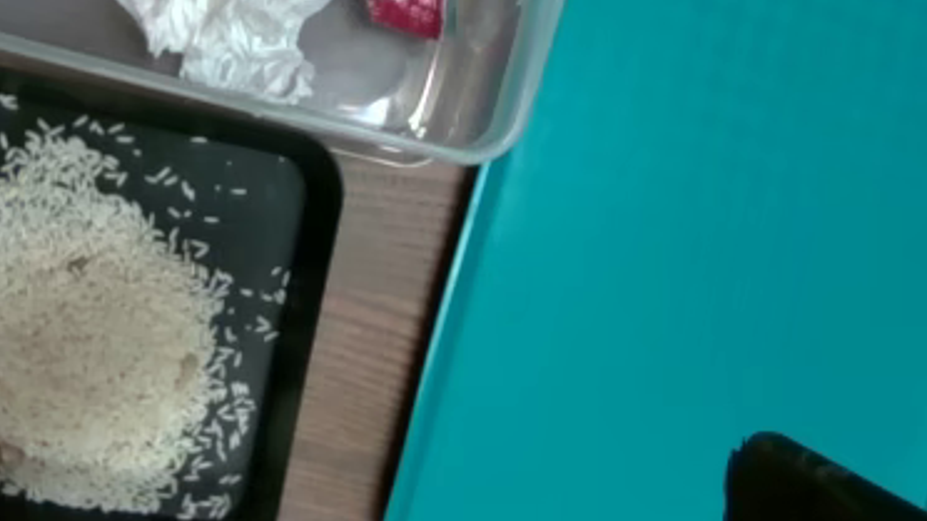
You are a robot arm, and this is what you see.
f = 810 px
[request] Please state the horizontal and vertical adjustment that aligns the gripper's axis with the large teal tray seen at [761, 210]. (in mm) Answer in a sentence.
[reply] The in-plane displacement from the gripper axis to the large teal tray seen at [761, 210] amounts to 208 mm right and 119 mm down.
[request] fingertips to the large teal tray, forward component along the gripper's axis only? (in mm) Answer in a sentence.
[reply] The forward distance from the fingertips along the tool axis to the large teal tray is 285 mm.
